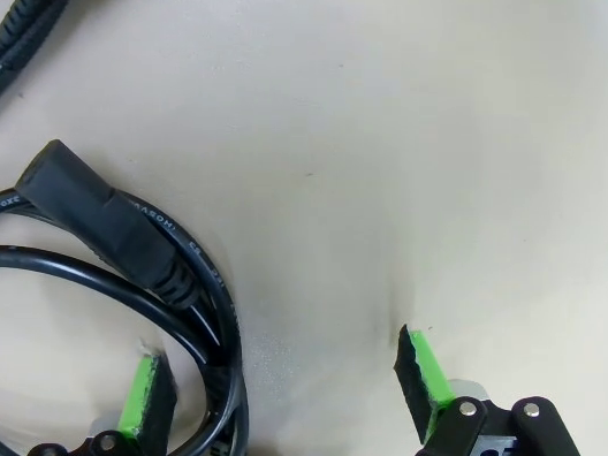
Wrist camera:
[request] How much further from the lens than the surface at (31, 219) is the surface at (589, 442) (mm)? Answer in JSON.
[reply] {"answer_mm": 102}
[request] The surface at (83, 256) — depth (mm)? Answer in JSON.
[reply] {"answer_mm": 123}
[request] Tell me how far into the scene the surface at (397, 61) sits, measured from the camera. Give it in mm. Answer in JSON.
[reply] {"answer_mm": 118}
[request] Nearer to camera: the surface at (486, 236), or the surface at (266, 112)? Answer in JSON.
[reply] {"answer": "surface at (266, 112)"}
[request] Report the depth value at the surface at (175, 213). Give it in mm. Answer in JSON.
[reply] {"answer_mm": 124}
